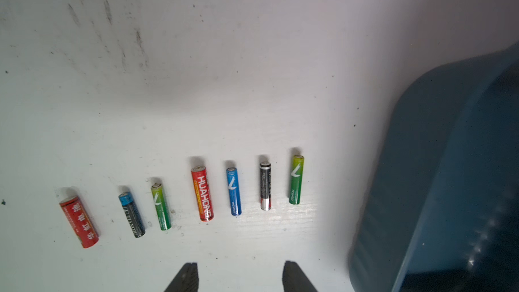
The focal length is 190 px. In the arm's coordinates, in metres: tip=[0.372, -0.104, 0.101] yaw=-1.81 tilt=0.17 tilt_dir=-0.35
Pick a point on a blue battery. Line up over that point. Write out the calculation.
Blue battery: at (232, 171)
Where the gripper would land: (240, 192)
Offset right in the image ≈ -0.007 m
Offset up in the image ≈ 0.021 m
Image right, in the arm's axes = (cos(yaw), sin(yaw)) = (cos(-1.81), sin(-1.81)) = (-0.237, -0.972)
Image up, in the arm's axes = (-sin(yaw), cos(yaw)) = (0.972, -0.237)
Move = offset right · image right + offset up · image up = -0.007 · (-0.237, -0.972) + 0.021 · (0.972, -0.237) = (0.022, 0.002) m
New position = tip + move = (0.372, -0.104) + (0.022, 0.002) = (0.394, -0.102) m
Distance to move = √(0.022² + 0.002²) = 0.022 m
Lined up already (within 0.02 m)? 0.022 ≥ 0.02, so no
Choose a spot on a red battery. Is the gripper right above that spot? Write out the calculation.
Red battery: at (72, 206)
Where the gripper would land: (240, 192)
Offset right in the image ≈ -0.155 m
Offset up in the image ≈ -0.009 m
Image right, in the arm's axes = (cos(yaw), sin(yaw)) = (cos(-1.81), sin(-1.81)) = (-0.237, -0.972)
Image up, in the arm's axes = (-sin(yaw), cos(yaw)) = (0.972, -0.237)
Move = offset right · image right + offset up · image up = -0.155 · (-0.237, -0.972) + (-0.009) · (0.972, -0.237) = (0.028, 0.153) m
New position = tip + move = (0.372, -0.104) + (0.028, 0.153) = (0.400, 0.049) m
Distance to move = √(0.028² + 0.153²) = 0.156 m
Lined up (within 0.02 m)? 0.156 ≥ 0.02, so no
